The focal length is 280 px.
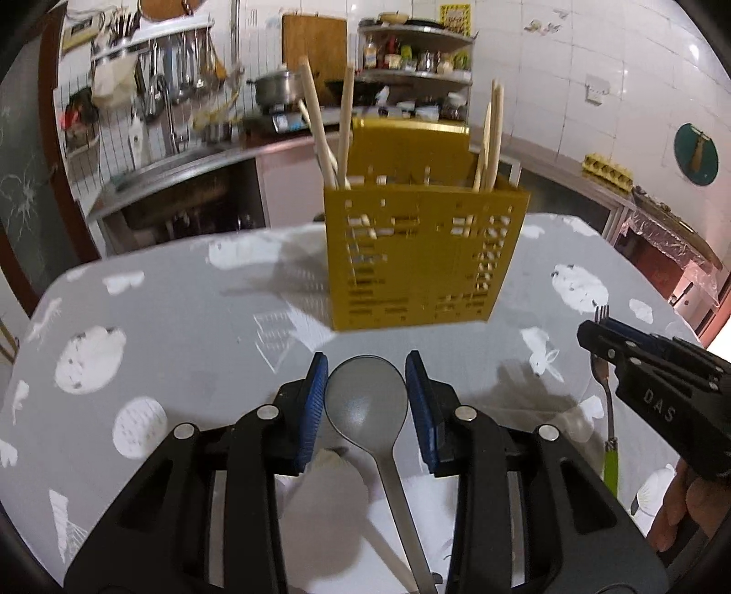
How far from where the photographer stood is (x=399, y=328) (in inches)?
9.81

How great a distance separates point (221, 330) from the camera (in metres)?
0.23

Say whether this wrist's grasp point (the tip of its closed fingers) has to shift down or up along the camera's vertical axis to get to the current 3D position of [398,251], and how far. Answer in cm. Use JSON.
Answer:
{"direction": "up", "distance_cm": 6.3}

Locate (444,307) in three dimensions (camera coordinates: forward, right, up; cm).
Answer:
(24.2, 7.0, -1.4)

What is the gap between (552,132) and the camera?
3.962 feet

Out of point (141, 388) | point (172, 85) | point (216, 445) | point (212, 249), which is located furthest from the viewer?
point (172, 85)

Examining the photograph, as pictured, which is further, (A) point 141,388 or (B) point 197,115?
(B) point 197,115

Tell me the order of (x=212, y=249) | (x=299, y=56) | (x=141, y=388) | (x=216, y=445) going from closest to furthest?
(x=216, y=445)
(x=141, y=388)
(x=212, y=249)
(x=299, y=56)

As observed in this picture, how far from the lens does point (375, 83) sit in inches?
43.29

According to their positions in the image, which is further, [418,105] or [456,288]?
[418,105]

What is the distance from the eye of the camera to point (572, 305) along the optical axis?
271mm

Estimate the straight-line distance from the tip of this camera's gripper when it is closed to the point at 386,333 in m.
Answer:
0.12

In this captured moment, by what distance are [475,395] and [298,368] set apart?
0.14 m

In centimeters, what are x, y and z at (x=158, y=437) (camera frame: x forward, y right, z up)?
(15.0, -15.8, -11.2)

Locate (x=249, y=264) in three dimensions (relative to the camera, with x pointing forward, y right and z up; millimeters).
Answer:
(306, -134, 30)

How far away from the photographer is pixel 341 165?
0.16 metres

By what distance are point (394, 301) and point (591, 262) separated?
1.186 feet

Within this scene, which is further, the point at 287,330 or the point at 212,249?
the point at 212,249

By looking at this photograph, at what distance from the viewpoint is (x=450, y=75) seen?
1336 mm

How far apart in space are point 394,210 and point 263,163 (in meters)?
0.89

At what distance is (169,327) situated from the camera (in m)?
0.23

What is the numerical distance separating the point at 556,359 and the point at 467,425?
0.21 meters

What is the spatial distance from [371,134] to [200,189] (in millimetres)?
875

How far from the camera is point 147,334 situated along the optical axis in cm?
22.1

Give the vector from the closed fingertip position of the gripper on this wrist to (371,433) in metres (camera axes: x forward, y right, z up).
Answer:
(-0.021, 0.003, -0.026)

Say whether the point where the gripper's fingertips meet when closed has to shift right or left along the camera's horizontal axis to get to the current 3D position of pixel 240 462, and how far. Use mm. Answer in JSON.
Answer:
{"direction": "left", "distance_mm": 31}
